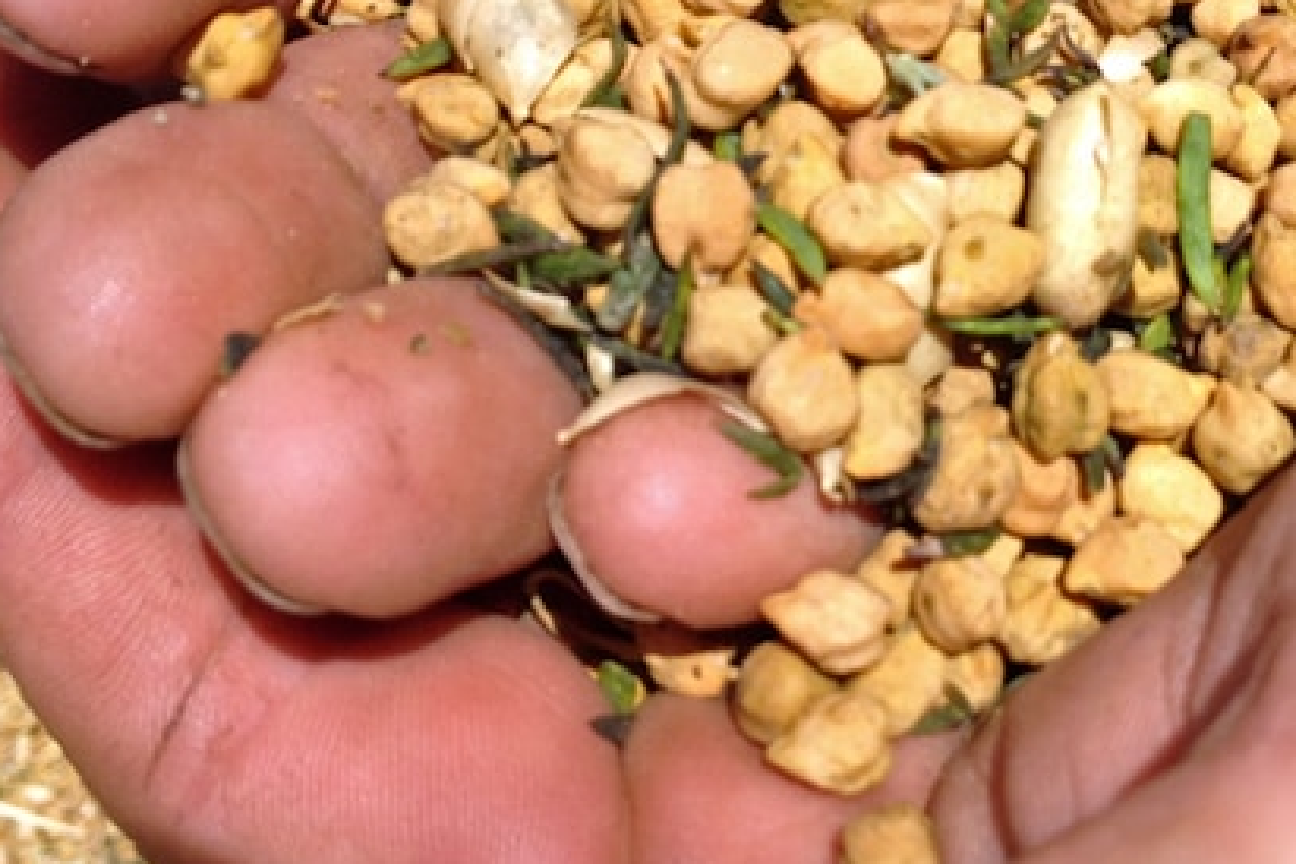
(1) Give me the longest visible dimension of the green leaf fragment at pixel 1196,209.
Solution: 15 mm
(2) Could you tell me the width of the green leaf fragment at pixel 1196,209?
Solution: 3 mm
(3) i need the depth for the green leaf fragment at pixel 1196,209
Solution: 270 mm
